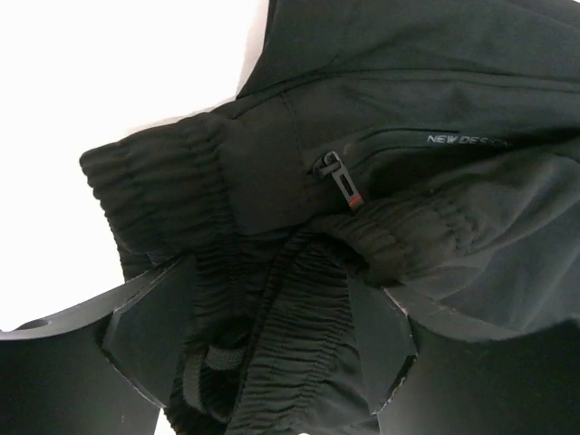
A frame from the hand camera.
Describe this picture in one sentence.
A black garment with a stretchy gathered band and a zipped pocket lies on a white surface, with two dark gripper fingers at the bottom.
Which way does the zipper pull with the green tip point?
The tip of the zipper pull is red, not green, and it points down and to the right.
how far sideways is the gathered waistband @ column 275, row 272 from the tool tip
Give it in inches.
Right by 0.1 inches
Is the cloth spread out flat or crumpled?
It is crumpled and folded over itself.
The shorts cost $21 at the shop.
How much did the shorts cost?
They cost $21.
